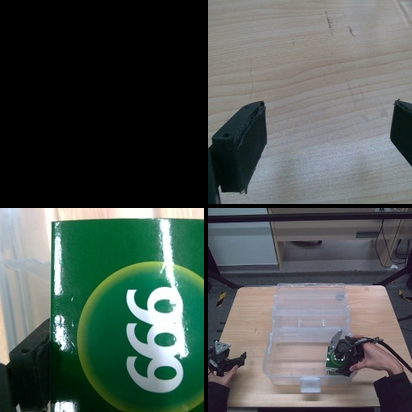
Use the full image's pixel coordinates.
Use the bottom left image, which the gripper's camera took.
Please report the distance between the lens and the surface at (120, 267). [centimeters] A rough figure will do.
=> roughly 7 centimeters
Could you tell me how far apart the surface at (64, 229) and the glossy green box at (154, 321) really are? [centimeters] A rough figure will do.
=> roughly 5 centimeters
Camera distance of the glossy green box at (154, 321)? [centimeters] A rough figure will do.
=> roughly 7 centimeters
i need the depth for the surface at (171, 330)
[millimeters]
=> roughly 67 millimeters
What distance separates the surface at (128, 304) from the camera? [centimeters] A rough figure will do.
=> roughly 7 centimeters
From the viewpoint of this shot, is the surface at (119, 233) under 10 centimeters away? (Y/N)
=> Y
